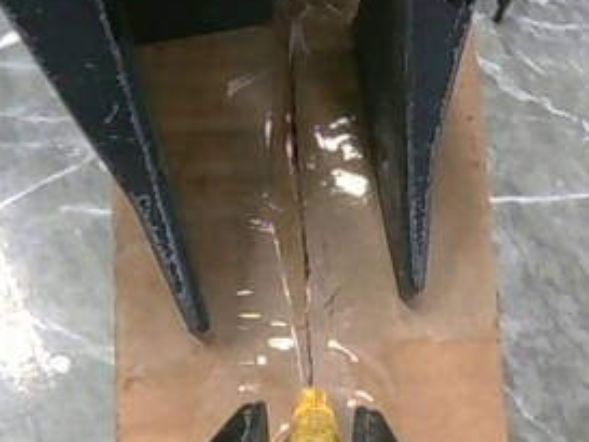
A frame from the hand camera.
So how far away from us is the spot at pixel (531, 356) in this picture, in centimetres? 43.5 cm
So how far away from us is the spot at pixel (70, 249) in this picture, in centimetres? 44.9 cm
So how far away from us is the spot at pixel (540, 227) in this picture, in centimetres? 45.4 cm
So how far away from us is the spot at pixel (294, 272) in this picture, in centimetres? 22.6 cm
